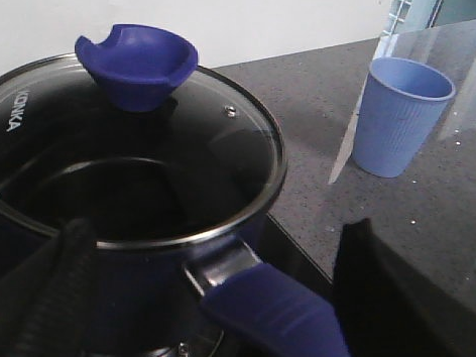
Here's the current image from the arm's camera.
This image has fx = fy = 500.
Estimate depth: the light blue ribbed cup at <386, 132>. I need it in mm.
about 480 millimetres
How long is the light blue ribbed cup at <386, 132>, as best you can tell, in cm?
about 12.1 centimetres
